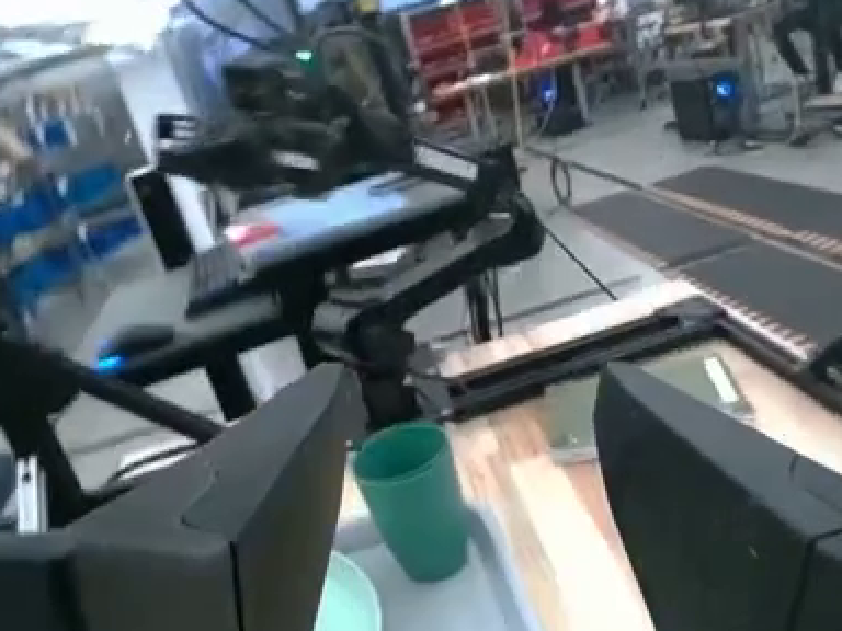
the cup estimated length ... 12 centimeters
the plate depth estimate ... 55 centimeters
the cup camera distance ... 59 centimeters
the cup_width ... 7 centimeters
